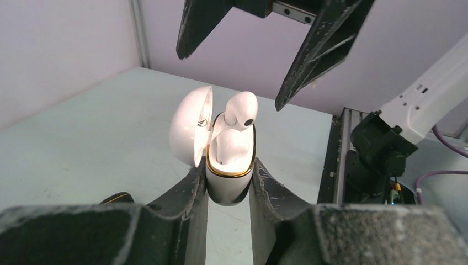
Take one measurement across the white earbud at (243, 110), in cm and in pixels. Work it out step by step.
Physical size ≈ 1.6 cm
Opposite edges: (226, 107), (256, 113)
Size in the image = √((256 − 226)² + (113 − 107)²) = 31 px
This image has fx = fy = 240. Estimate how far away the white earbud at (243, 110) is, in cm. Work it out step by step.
Depth = focal length × physical size ÷ size in the image = 240 × 1.6 ÷ 31 = 12.4 cm
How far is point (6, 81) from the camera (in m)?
0.530
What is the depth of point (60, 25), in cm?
59.9
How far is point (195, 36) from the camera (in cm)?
19.8
